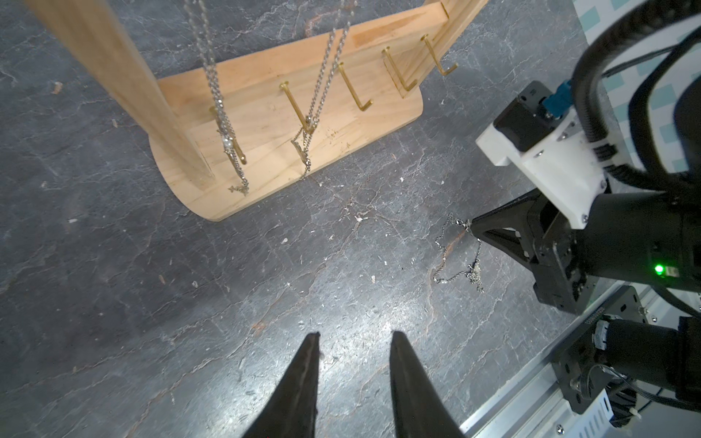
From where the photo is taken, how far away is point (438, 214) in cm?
27.1

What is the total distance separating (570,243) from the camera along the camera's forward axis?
0.174 meters

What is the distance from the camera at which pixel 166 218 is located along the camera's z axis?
184 mm

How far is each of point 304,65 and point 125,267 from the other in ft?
0.585

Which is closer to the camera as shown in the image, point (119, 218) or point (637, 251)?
point (637, 251)

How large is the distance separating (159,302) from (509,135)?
0.272m

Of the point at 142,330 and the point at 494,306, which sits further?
the point at 494,306

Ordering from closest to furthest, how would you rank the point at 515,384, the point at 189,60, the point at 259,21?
the point at 189,60 < the point at 259,21 < the point at 515,384

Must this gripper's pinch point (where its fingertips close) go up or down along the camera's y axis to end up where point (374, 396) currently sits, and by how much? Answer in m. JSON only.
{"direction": "down", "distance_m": 0.103}

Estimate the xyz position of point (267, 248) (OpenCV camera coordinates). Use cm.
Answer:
(-7.2, 2.8, 20.6)

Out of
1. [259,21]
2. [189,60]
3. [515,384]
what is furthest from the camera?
[515,384]

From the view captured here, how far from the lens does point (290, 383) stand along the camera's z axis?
0.228 ft

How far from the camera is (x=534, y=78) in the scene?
0.370 meters

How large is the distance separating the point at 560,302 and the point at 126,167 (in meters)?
0.340

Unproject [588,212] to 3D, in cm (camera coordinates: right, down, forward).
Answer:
(16.3, 0.0, 17.0)

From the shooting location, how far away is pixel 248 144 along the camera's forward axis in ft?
0.660

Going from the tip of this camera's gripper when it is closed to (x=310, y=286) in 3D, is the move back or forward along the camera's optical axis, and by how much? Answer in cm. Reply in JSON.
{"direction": "forward", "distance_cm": 11.7}

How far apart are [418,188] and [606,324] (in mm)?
305

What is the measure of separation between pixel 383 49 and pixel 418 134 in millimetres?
121

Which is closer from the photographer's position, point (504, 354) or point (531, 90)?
point (531, 90)

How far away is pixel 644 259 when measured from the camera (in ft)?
0.487

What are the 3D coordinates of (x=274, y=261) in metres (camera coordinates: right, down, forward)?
(-0.066, 0.039, 0.206)

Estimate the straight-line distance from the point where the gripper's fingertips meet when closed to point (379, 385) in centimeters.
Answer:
15.9

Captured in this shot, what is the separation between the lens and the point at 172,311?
177 mm

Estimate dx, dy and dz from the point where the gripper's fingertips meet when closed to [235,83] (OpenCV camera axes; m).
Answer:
(-0.061, -0.113, 0.031)

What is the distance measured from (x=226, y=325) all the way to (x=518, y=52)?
0.494 m

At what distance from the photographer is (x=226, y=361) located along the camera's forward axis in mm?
184
